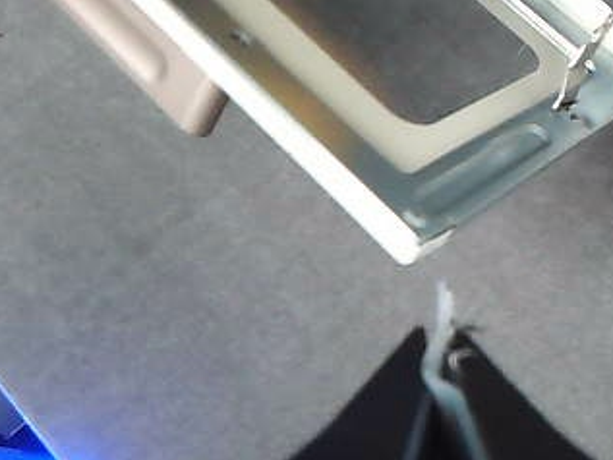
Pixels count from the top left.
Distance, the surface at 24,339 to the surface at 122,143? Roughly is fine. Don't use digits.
ninety-two millimetres
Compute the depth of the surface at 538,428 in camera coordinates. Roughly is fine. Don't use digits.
ninety-six millimetres
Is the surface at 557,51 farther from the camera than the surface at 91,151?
no
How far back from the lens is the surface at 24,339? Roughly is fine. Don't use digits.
three hundred ninety-five millimetres
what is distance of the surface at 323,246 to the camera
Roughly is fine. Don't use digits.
three hundred seventy-seven millimetres
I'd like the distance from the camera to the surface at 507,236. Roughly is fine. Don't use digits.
three hundred sixty-one millimetres
